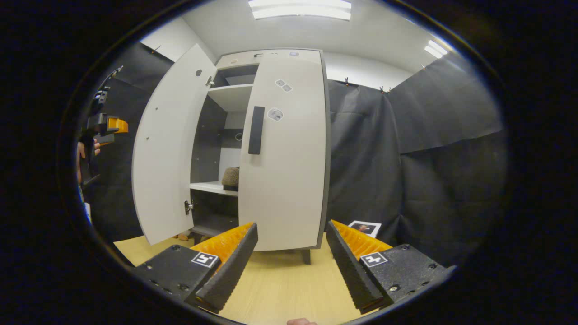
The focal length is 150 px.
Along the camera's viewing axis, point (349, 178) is 633 mm out.
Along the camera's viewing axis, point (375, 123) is 608 mm out.
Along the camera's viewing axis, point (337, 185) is 642 mm out.
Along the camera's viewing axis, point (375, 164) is 626 mm out.
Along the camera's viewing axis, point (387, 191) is 631 mm out.
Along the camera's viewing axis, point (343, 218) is 648 mm out.
